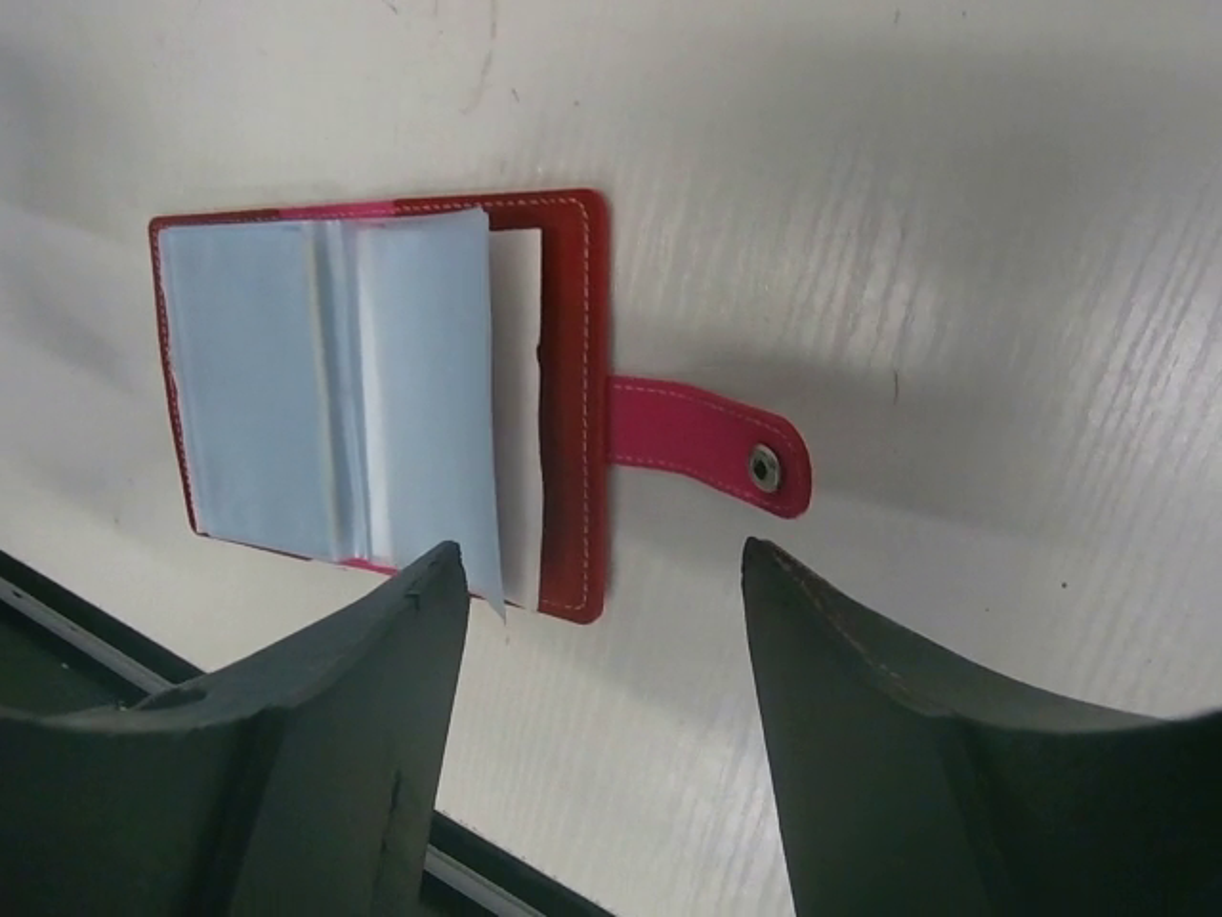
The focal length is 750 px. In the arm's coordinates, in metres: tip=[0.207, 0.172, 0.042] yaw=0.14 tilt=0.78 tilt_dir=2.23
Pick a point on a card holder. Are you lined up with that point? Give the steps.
Card holder: pixel (600, 419)
Spot straight below the gripper: (668, 514)
Error right in the picture ≈ -0.016 m
Error up in the picture ≈ 0.022 m
Picture right, in the arm's axes = (cos(yaw), sin(yaw)) = (cos(0.14), sin(0.14)) = (0.990, 0.140)
Picture up, in the arm's axes = (-sin(yaw), cos(yaw)) = (-0.140, 0.990)
Move = error right × picture right + error up × picture up = -0.016 × (0.990, 0.140) + 0.022 × (-0.140, 0.990) = (-0.019, 0.020) m
Target = tip + move = (0.207, 0.172) + (-0.019, 0.020) = (0.188, 0.192) m
Distance to move = √((-0.019)² + 0.020²) = 0.028 m
Lined up (within 0.02 m)? 0.028 ≥ 0.02, so no
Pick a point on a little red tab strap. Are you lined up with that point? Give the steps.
Little red tab strap: pixel (676, 428)
Spot straight below the gripper: (668, 514)
Error right in the picture ≈ 0.004 m
Error up in the picture ≈ 0.022 m
Picture right, in the arm's axes = (cos(yaw), sin(yaw)) = (cos(0.14), sin(0.14)) = (0.990, 0.140)
Picture up, in the arm's axes = (-sin(yaw), cos(yaw)) = (-0.140, 0.990)
Move = error right × picture right + error up × picture up = 0.004 × (0.990, 0.140) + 0.022 × (-0.140, 0.990) = (0.001, 0.022) m
Target = tip + move = (0.207, 0.172) + (0.001, 0.022) = (0.208, 0.194) m
Distance to move = √(0.001² + 0.022²) = 0.022 m
Lined up (within 0.02 m)? 0.022 ≥ 0.02, so no
